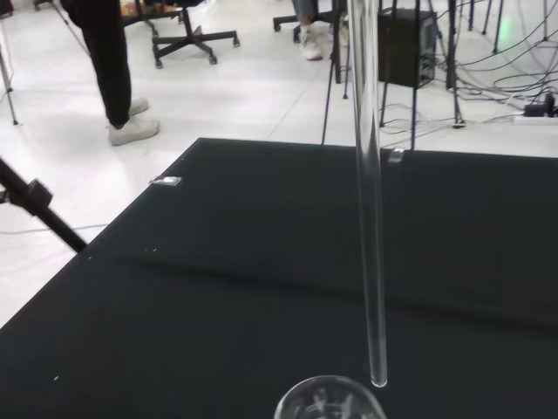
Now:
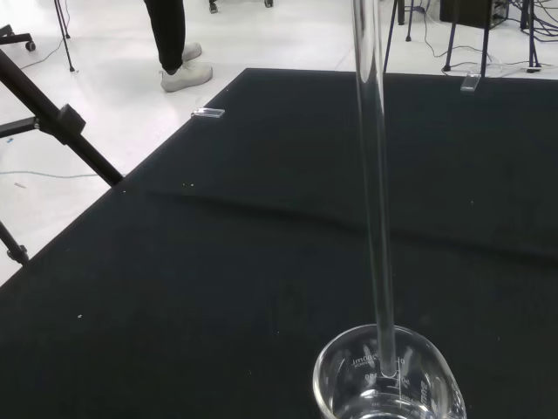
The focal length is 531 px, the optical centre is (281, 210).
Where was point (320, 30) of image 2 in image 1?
[263, 87]
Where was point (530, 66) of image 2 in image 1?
[456, 123]
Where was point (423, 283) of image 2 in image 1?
[362, 335]
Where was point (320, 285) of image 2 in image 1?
[275, 341]
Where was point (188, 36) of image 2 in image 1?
[134, 91]
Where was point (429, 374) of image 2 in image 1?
[365, 415]
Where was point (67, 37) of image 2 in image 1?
[10, 90]
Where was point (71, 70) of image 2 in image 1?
[15, 123]
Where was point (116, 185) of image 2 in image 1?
[80, 252]
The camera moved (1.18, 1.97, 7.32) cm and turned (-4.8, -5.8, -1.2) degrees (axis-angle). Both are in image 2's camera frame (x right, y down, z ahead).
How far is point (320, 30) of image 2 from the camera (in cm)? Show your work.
Match in image 1: (263, 87)
Lens distortion: small
Corrected for the turn = (263, 87) rotated by (4.8, 5.8, 1.2) degrees = (320, 39)
Shift in y = 39 − 30 = 9 px, too small to triangulate
Depth ≈ 299.4 cm
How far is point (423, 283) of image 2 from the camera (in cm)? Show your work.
Match in image 1: (362, 335)
Lens distortion: small
Corrected for the turn = (362, 335) rotated by (4.8, 5.8, 1.2) degrees = (414, 293)
Shift in y = 293 − 283 = 10 px
Pixels from centre = 293 − 210 = 83 px
Depth = (focal length × move down − pixels from centre × move ahead) / shift = (531 × 1.97 − 83 × 7.32) / 10 = (1046.07 − 607.56) / 10 = 438.51 / 10 = 43.9 cm
